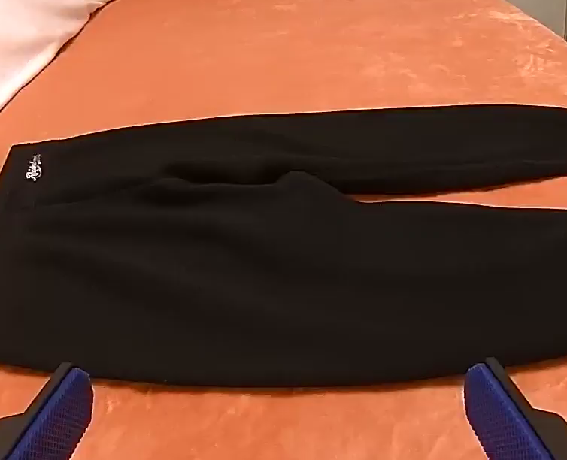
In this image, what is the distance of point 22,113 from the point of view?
754 mm

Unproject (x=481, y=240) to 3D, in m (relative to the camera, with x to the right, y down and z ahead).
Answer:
(0.168, 0.008, 0.371)

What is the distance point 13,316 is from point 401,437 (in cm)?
31.7

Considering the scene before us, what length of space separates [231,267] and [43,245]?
0.191 meters

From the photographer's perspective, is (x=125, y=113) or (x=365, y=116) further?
(x=125, y=113)

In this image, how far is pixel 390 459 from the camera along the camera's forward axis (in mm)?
245

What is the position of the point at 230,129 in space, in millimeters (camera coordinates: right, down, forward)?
(-63, -120, 545)

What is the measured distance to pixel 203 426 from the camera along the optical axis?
10.83 inches

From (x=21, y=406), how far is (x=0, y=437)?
0.274 meters

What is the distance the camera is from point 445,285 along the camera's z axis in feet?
1.108

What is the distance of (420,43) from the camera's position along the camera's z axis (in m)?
0.816

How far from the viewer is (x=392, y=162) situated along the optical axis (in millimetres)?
459

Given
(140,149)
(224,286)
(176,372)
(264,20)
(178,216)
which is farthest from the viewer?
(264,20)

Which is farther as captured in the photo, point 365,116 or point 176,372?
point 365,116

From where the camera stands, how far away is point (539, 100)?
1.999 ft

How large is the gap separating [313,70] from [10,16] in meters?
0.758

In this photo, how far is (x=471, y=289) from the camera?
33.3 centimetres

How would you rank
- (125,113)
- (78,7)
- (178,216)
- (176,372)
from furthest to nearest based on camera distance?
(78,7) > (125,113) > (178,216) > (176,372)

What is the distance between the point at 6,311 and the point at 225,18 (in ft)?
3.117

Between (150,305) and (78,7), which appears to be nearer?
(150,305)

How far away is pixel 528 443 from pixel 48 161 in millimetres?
599

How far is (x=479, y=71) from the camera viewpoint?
27.41 inches

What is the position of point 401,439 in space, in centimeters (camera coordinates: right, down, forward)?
(7.2, 12.6, 25.5)
